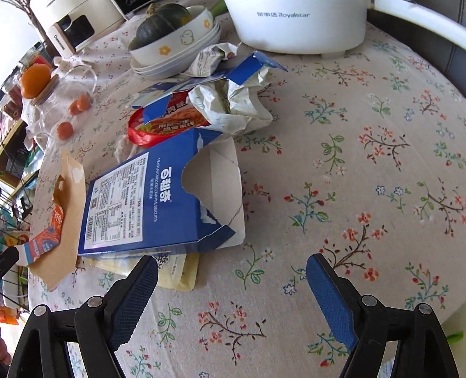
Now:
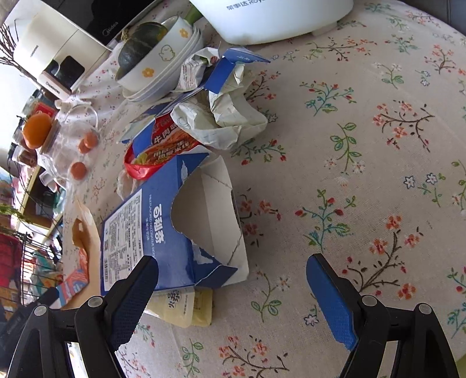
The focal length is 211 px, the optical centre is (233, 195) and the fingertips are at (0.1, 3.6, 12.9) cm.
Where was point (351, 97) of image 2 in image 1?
[344, 116]
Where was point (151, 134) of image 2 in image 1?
[166, 105]
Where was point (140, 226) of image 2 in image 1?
[142, 185]
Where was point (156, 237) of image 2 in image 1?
[161, 196]
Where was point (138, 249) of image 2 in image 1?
[137, 207]
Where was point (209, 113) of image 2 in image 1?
[222, 100]
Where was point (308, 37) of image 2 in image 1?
[317, 57]
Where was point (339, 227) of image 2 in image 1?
[320, 215]
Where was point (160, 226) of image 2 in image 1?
[167, 186]
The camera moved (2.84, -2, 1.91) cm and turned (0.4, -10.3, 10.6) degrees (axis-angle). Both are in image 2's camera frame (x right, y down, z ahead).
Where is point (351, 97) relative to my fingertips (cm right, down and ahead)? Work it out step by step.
Match in image 1: (344, 116)
Lens distortion: too large to triangulate
Estimated depth: about 14.6 cm
Right of the camera: about 10.1 cm
Down from the camera: about -8.4 cm
Offset = (right, down, depth) - fingertips = (10.1, -8.4, 14.6) - (0.1, 3.6, 12.9) = (10.0, -12.0, 1.7) cm
Between the fingers? no
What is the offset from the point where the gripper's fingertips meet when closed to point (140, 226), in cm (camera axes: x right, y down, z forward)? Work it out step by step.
Match in image 1: (142, 185)
Lens distortion: small
Corrected for the turn = (142, 185) rotated by (-0.4, 10.3, -10.6) degrees = (184, 200)
Disparity in x = 184 - 140 = 44 px
Pixels from centre = 184 - 233 = -49 px
Depth = (focal length * move right - pixels from centre * move ahead) / disparity = (211 * 2.84 - (-49) * 1.91) / 44 = (599.24 - (-93.59)) / 44 = 692.83 / 44 = 15.7 cm
Right of the camera: about -7.5 cm
Down from the camera: about 2.5 cm
Offset = (right, down, depth) - fingertips = (-7.5, 2.5, 15.7) - (0.1, 3.6, 12.9) = (-7.6, -1.1, 2.8) cm
Between the fingers? no
